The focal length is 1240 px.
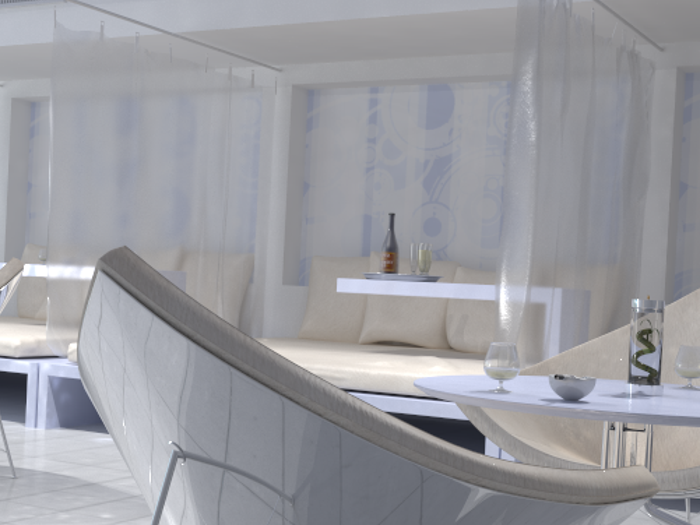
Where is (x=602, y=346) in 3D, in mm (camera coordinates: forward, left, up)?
(3654, -730, -247)

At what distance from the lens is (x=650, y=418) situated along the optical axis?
204 cm

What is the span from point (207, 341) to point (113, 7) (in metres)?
5.39

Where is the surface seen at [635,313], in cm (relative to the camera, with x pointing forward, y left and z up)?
(247, -55, -10)

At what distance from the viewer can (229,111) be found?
6.88 metres

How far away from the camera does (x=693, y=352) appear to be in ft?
8.77

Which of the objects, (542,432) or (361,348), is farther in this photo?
(361,348)

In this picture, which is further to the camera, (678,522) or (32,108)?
(32,108)

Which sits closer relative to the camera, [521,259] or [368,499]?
[368,499]

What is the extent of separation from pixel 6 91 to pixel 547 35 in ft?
15.5

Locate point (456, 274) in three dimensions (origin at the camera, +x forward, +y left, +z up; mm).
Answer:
(6703, -565, -65)

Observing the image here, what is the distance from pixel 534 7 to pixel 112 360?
3.20 m

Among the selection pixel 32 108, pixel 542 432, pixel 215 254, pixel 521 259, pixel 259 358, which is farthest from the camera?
pixel 32 108

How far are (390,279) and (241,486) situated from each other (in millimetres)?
4049

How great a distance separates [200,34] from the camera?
21.4 ft

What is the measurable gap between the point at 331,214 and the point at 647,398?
16.7 feet

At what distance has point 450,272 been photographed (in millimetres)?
6771

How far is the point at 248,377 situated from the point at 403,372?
3182 millimetres

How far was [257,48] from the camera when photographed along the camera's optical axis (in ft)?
22.5

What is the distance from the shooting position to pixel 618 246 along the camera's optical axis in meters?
5.81

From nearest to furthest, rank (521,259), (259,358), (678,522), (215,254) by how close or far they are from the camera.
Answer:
(259,358), (678,522), (521,259), (215,254)

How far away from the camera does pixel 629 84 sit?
5750mm

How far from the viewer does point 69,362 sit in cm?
564
